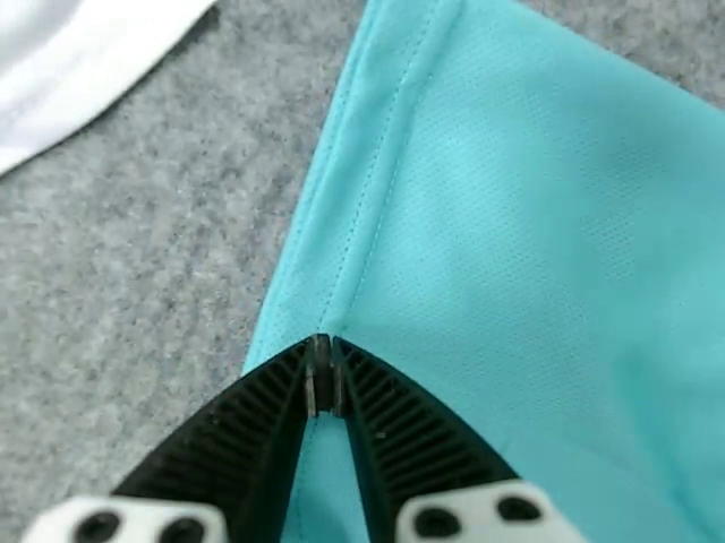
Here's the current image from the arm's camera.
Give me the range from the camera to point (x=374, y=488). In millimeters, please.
84 millimetres
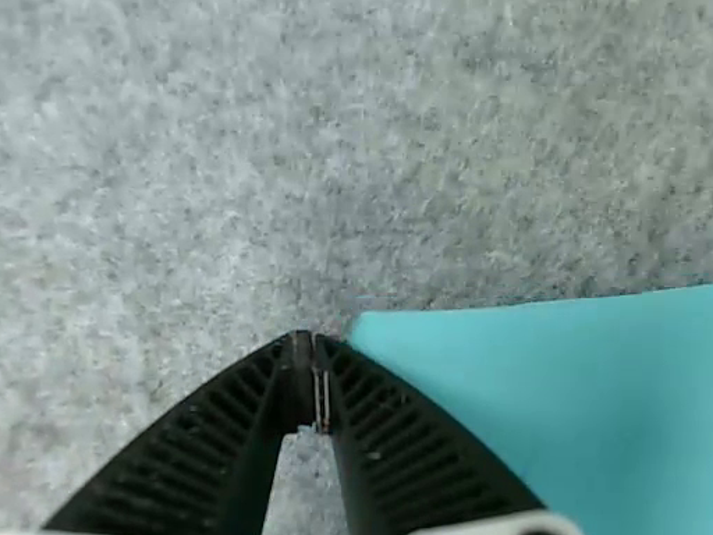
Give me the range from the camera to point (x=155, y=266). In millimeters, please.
125 millimetres
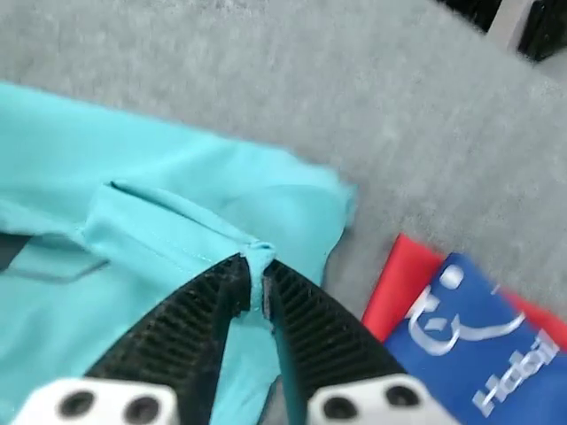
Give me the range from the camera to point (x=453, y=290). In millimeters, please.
244 millimetres
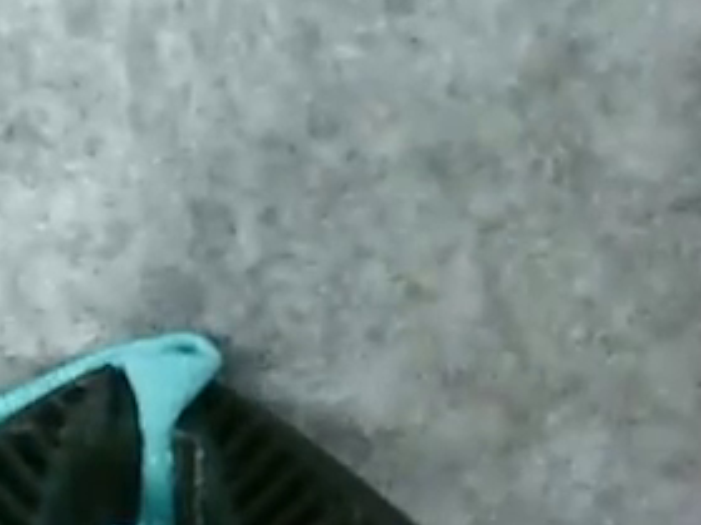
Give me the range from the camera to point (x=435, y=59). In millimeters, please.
111 millimetres
